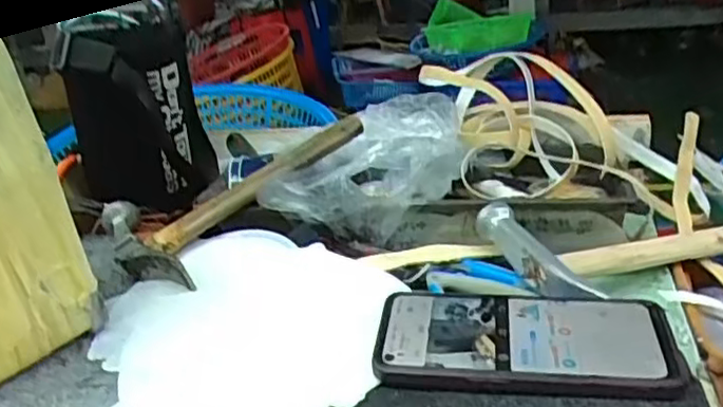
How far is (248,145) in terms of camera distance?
2.157ft

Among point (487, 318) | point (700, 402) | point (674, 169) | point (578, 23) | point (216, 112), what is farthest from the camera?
point (578, 23)

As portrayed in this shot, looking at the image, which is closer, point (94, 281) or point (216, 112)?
point (94, 281)

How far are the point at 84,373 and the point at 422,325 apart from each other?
20.8 cm

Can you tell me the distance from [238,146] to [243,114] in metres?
0.87

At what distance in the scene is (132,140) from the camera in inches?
24.38

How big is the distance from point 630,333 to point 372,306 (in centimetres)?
17.4

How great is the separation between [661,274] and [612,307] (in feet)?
0.40

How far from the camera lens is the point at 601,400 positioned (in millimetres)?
364

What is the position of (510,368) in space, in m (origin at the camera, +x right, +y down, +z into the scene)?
(0.081, 0.090, 0.379)

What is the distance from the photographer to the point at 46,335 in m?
0.42

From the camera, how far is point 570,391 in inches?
14.53

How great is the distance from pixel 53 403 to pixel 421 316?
221 millimetres

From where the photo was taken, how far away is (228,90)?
124.6 centimetres

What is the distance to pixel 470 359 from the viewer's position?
0.38m

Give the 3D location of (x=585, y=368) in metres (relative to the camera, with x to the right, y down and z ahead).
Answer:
(0.119, 0.088, 0.371)

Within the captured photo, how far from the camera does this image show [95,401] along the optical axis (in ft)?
1.30

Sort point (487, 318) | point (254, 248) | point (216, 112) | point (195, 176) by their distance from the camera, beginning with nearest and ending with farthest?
point (487, 318) → point (254, 248) → point (195, 176) → point (216, 112)

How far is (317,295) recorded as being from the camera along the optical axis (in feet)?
1.61

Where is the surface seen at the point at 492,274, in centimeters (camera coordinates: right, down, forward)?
(9.3, 5.0, 49.4)

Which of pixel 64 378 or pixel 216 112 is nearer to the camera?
pixel 64 378

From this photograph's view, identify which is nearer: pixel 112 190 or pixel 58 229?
pixel 58 229

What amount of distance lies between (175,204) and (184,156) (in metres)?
0.05
